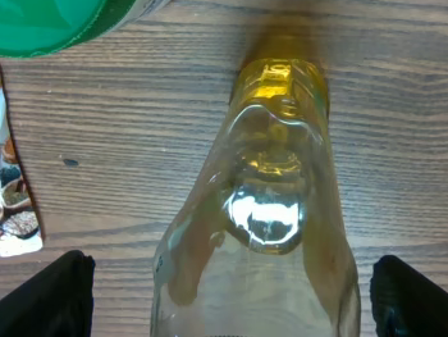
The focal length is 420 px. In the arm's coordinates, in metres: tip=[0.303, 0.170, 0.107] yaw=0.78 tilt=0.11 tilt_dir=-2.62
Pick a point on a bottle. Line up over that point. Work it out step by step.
Bottle: pixel (259, 291)
Where the gripper would land: (268, 102)
Error right in the picture ≈ 0.006 m, after correcting for the viewing angle (in raw pixels, the point is left of the landing spot)
Error up in the picture ≈ 0.010 m, after correcting for the viewing angle (in raw pixels, the point is below the landing spot)
Picture right, in the arm's axes = (cos(yaw), sin(yaw)) = (cos(0.78), sin(0.78)) = (0.711, 0.703)
Picture up, in the arm's axes = (-sin(yaw), cos(yaw)) = (-0.703, 0.711)
Move = error right × picture right + error up × picture up = 0.006 × (0.711, 0.703) + 0.010 × (-0.703, 0.711) = (-0.003, 0.011) m
Target = tip + move = (0.303, 0.170) + (-0.003, 0.011) = (0.300, 0.181) m
Length of the move = √((-0.003)² + 0.011²) = 0.011 m
Lined up before moving (within 0.02 m)? 0.011 < 0.02, so yes
